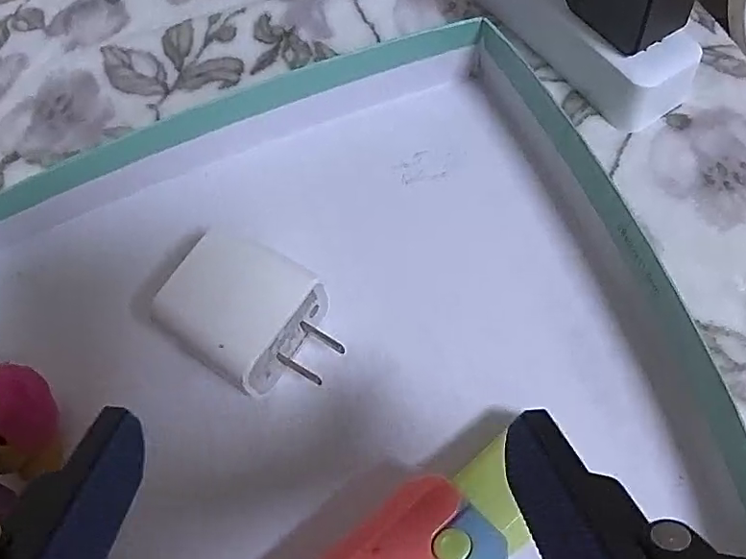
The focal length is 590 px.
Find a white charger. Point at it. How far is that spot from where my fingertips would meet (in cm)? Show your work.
Where the fingertips would meet: pixel (324, 419), depth: about 12.9 cm
White charger: pixel (241, 305), depth: about 17.7 cm
Forward = object depth - fingertip depth = 17.7 - 12.9 = 4.8 cm
Right of the fingertips: about -2.5 cm
Down from the fingertips: about -2.2 cm
Total distance = sqrt(forward^2 + right^2 + down^2) = sqrt(4.8^2 + (-2.5)^2 + (-2.2)^2) = 5.8 cm
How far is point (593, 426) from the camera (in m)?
0.17
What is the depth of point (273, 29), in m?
0.27
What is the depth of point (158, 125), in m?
0.22
